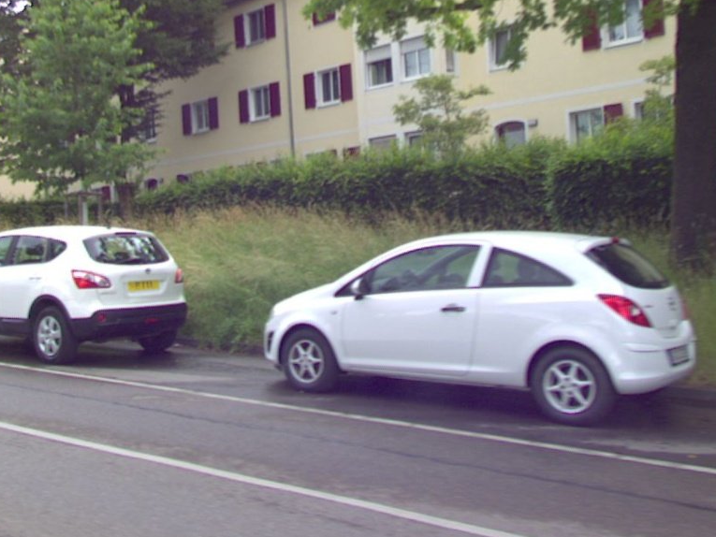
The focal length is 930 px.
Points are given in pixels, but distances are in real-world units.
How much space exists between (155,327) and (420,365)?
4.03 meters

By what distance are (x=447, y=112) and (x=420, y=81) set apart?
1.18m

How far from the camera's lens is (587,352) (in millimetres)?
7289

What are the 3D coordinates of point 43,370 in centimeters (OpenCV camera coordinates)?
(-363, 114, 1052)

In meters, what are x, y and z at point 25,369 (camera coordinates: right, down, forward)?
(-3.96, 1.17, 10.86)

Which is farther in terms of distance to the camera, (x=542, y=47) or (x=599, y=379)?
(x=542, y=47)

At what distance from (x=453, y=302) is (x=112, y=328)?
171 inches

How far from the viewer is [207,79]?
1472 inches

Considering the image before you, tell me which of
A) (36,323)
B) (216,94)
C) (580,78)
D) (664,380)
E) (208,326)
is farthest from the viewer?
(216,94)

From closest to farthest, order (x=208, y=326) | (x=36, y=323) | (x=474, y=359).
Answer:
(x=474, y=359)
(x=36, y=323)
(x=208, y=326)

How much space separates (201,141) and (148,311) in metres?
28.0

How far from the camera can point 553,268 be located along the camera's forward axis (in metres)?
7.67

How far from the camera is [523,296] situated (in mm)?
7589

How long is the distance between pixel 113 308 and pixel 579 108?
762 inches

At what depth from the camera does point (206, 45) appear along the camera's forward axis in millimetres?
32015

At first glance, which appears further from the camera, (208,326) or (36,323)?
(208,326)

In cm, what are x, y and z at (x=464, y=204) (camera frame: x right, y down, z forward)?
(237, -143, 2154)

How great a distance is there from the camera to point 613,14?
11150 millimetres

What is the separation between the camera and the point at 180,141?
38.8 m

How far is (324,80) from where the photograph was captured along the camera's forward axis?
33.8m

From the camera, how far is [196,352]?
1207cm

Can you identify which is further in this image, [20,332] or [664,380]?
[20,332]

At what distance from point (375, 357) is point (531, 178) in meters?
15.7
